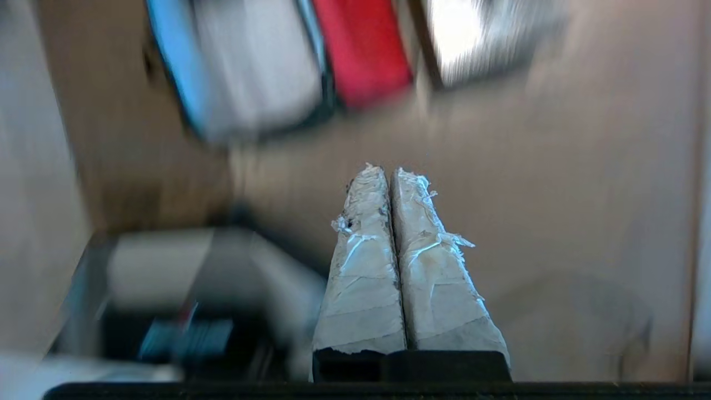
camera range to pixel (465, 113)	61.0 cm
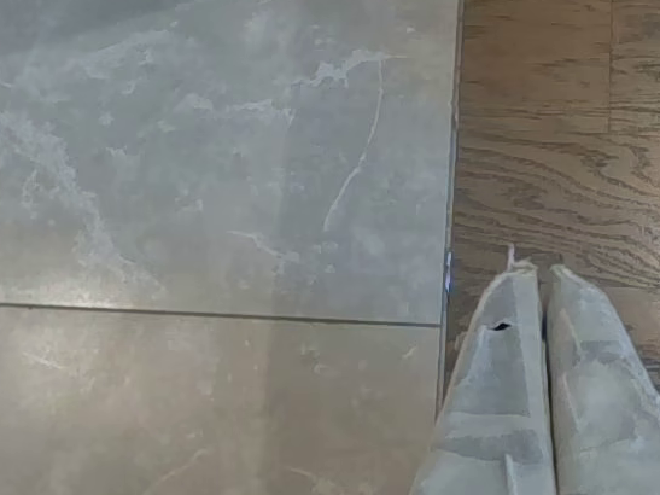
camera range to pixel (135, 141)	68.2 cm
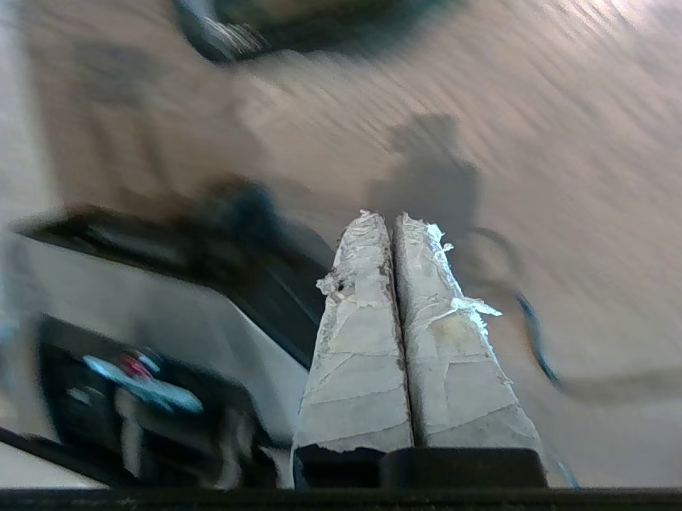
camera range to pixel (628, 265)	47.6 cm
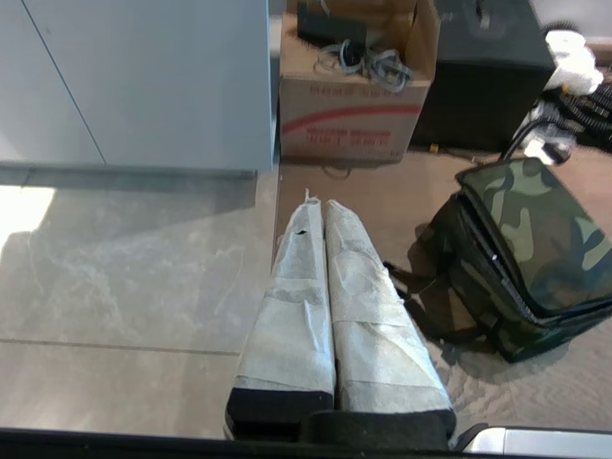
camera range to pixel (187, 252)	82.1 cm
